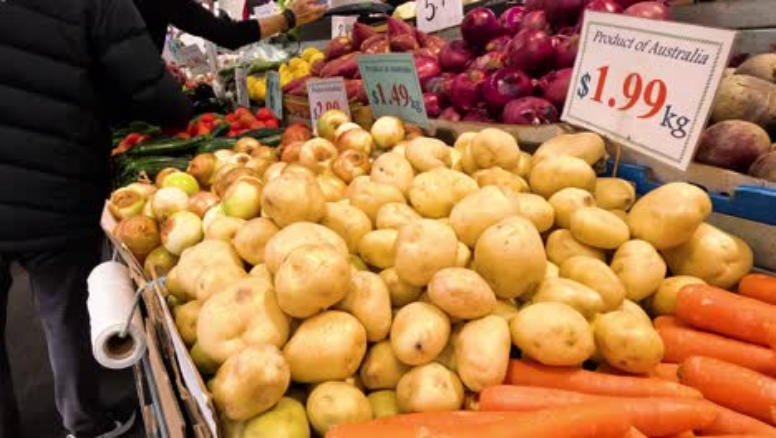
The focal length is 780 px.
camera to the orange carrot @ (592, 382) distance pls
(Unit: centimeters) Just the number.
Answer: 78.2
How much farther from the camera is the spot at (352, 141) than the yellow potato @ (712, 257) in centimeters? Just the number.
Answer: 34.5
How far is the brown root vegetable @ (733, 145) away from the yellow potato @ (712, 257) in centimeters? Just the number.
Answer: 16.3
Is the price tag @ (647, 83) further away from the camera than the red onion @ (506, 87)? Reply YES or NO.
Answer: NO
Need to know the nearer one: the spot at (634, 349) or the spot at (617, 63).
Answer: spot at (634, 349)
Which is the more distant of the brown root vegetable @ (733, 145) and the spot at (88, 58)?
Answer: spot at (88, 58)
